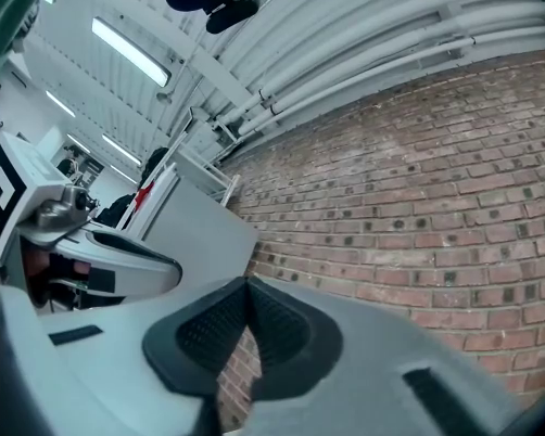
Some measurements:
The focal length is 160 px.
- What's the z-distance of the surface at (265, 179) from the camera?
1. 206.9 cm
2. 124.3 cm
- 2
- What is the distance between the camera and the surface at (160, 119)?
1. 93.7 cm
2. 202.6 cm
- 2
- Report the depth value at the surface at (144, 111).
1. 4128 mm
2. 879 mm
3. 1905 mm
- 3
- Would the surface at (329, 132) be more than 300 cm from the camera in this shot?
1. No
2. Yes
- 1
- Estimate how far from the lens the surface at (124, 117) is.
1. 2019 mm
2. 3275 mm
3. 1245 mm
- 1
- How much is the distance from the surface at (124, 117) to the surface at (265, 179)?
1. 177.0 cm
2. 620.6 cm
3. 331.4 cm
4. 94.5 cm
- 3
